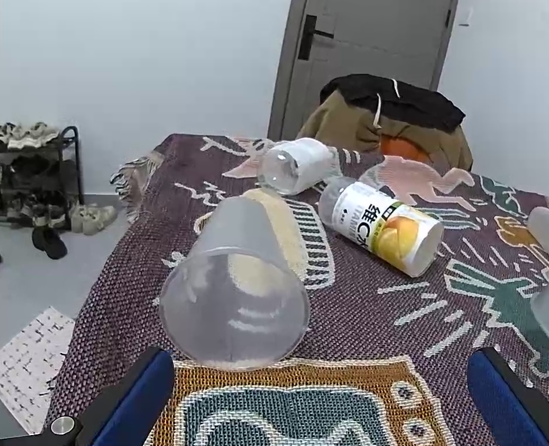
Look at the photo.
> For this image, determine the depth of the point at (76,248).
1541 mm
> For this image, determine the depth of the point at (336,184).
384 mm
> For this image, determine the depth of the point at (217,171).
512 mm
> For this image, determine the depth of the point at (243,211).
283 mm
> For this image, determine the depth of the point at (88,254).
1508 mm
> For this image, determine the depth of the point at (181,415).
177 mm
